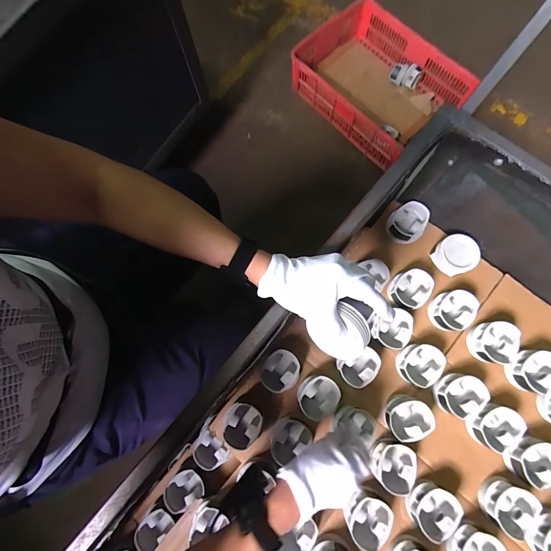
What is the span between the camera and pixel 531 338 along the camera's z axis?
58.4 centimetres

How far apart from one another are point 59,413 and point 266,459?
1.149 ft

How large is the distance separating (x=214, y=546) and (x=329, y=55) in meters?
1.623

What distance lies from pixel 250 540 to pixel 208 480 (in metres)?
0.256

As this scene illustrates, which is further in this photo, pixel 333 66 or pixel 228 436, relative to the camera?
pixel 333 66

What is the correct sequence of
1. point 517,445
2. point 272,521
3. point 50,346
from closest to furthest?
point 50,346, point 272,521, point 517,445

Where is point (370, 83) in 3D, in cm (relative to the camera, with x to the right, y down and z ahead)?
(41.9, -84.9, 132.2)

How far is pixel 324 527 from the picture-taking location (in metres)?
0.527

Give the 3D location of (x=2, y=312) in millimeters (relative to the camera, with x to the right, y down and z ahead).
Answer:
(-238, 32, 260)

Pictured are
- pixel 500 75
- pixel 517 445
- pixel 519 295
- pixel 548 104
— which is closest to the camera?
pixel 500 75

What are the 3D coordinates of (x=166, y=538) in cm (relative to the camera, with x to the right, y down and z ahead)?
(-19.4, 46.9, 53.4)

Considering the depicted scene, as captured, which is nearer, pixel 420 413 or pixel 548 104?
pixel 420 413

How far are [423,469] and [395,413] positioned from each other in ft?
0.381

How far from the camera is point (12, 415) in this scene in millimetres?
243

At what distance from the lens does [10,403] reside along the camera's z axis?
24.3 centimetres

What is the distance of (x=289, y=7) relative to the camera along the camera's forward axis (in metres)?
1.368

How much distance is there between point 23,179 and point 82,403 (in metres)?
0.298

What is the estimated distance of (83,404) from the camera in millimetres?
415

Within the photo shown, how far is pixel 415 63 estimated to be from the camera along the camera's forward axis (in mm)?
1174

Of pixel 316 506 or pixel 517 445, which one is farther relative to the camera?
pixel 517 445

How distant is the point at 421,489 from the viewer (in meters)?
0.522

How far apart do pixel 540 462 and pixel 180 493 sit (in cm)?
65.6

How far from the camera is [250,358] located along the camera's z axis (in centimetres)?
37.9
